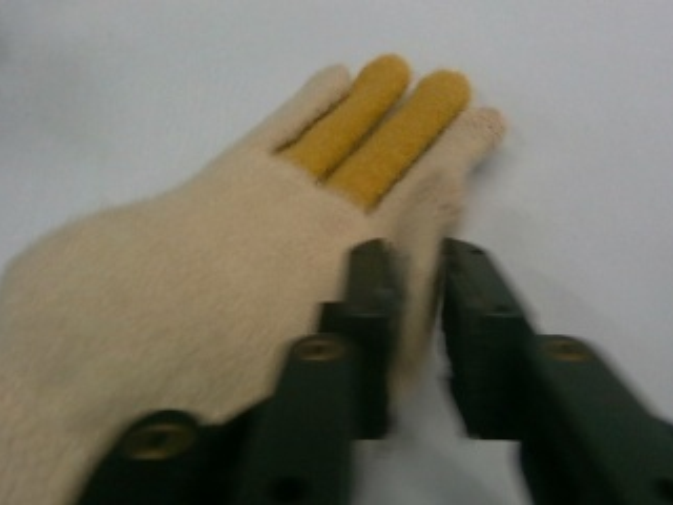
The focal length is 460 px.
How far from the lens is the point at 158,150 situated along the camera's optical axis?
17.2cm

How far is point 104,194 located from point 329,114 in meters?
0.08

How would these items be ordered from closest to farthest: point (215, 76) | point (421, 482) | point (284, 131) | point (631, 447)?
point (631, 447) → point (421, 482) → point (284, 131) → point (215, 76)

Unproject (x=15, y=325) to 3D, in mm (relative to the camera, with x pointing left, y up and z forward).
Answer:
(82, -19, 124)

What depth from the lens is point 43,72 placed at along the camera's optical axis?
201 millimetres

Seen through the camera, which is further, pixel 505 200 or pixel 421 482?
pixel 505 200

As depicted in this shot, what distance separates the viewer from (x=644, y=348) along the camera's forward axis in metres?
0.12

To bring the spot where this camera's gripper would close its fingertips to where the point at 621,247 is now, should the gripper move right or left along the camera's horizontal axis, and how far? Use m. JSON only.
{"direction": "right", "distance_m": 0.067}

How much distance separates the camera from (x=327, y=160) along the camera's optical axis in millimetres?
146

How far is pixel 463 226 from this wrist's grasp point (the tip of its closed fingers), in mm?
31

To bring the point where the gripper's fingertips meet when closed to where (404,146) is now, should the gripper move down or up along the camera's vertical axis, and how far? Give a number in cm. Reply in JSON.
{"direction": "up", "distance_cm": 3.9}

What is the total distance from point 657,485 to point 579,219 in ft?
0.35

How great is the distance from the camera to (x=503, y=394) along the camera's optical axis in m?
0.07

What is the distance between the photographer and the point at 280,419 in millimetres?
57

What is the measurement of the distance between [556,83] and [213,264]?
137mm

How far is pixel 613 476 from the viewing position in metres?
0.04

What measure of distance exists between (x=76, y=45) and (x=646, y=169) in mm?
232

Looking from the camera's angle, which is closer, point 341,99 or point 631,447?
point 631,447

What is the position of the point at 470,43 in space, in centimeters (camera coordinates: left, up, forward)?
(-5.3, 8.4, 17.8)

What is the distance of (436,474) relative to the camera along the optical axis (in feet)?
0.36

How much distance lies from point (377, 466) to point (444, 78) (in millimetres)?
120

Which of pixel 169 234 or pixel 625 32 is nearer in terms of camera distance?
pixel 169 234

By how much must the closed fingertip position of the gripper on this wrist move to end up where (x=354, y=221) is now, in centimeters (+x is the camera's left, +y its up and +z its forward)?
(1.3, 1.5, 1.8)

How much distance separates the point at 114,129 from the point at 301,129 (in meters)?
0.07

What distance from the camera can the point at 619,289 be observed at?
0.405 feet

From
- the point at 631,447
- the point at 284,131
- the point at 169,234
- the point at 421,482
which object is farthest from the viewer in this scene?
the point at 284,131

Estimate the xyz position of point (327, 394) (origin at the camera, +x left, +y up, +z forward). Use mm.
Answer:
(1, -19, 61)
